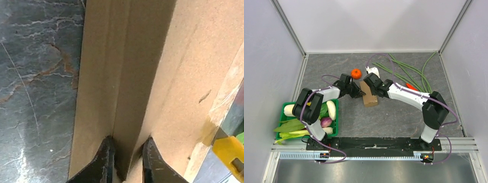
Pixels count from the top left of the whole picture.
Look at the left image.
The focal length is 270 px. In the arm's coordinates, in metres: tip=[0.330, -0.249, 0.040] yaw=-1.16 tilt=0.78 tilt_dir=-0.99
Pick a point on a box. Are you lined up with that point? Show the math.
Box: pixel (143, 50)
Where the gripper would land if lowered straight down: (90, 116)
Offset right in the picture ≈ 0.001 m
Offset up in the picture ≈ 0.063 m
Picture right, in the arm's axes = (cos(yaw), sin(yaw)) = (cos(-1.16), sin(-1.16)) = (0.399, -0.917)
Picture up, in the arm's axes = (-sin(yaw), cos(yaw)) = (0.917, 0.399)
Move = offset right * picture right + offset up * picture up = 0.001 * (0.399, -0.917) + 0.063 * (0.917, 0.399) = (0.058, 0.024) m
Target = tip + move = (0.330, -0.249) + (0.058, 0.024) = (0.388, -0.225) m
Distance to move = sqrt(0.058^2 + 0.024^2) = 0.063 m
Lined up (within 0.02 m)? 0.063 >= 0.02, so no
